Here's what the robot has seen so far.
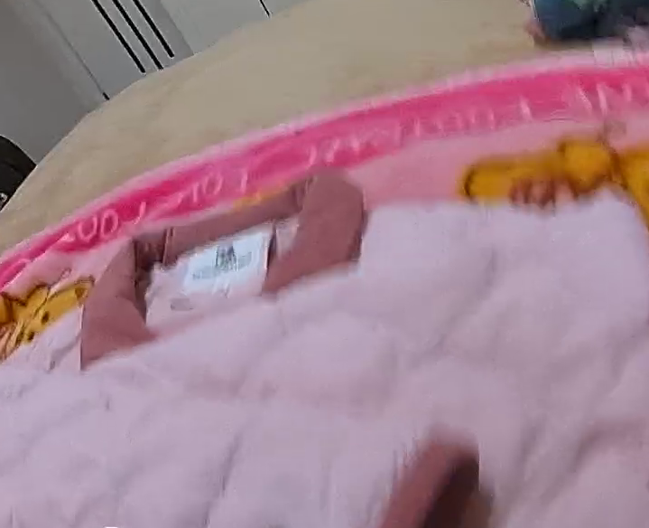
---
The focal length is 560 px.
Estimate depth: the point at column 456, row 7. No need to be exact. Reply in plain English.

The camera's distance to the point at column 456, row 7 comes out to 876 mm.

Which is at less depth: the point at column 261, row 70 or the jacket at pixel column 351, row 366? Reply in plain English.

Weighing the point at column 261, row 70 against the jacket at pixel column 351, row 366 for camera distance, the nearer is the jacket at pixel column 351, row 366.

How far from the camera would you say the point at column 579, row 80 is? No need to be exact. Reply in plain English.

In camera coordinates, the point at column 579, row 80 has a depth of 478 mm.

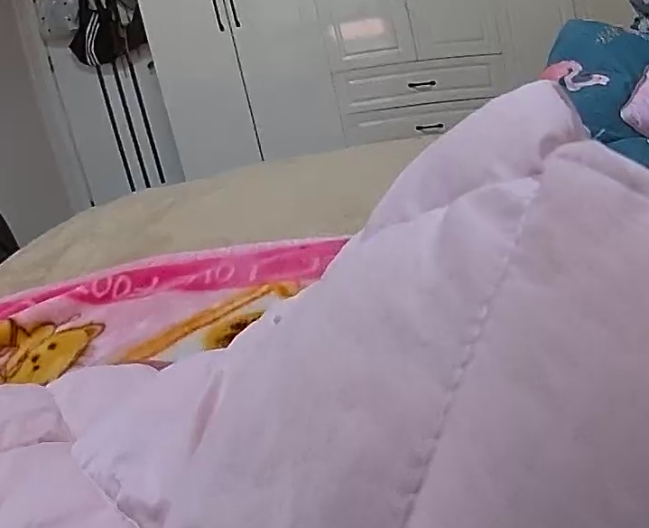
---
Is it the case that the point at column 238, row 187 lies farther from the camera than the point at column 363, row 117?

No

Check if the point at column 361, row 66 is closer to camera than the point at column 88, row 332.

No

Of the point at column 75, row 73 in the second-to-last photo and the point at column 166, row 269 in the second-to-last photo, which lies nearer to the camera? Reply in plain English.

Depth-wise, of the point at column 75, row 73 in the second-to-last photo and the point at column 166, row 269 in the second-to-last photo, the nearer is the point at column 166, row 269 in the second-to-last photo.

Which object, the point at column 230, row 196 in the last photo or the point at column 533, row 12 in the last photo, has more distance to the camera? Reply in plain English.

Ranking the point at column 230, row 196 in the last photo and the point at column 533, row 12 in the last photo by depth, the farther comes out as the point at column 533, row 12 in the last photo.

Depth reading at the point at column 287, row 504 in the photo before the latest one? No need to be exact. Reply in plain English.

The range from the camera to the point at column 287, row 504 in the photo before the latest one is 187 mm.

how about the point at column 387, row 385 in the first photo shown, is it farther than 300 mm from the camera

No

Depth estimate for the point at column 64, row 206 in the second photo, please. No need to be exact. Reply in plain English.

The estimated depth of the point at column 64, row 206 in the second photo from the camera is 3309 mm.

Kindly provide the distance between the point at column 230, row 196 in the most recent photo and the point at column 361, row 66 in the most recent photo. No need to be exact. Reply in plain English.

The point at column 361, row 66 in the most recent photo lies at a distance from the point at column 230, row 196 in the most recent photo of about 1448 mm.

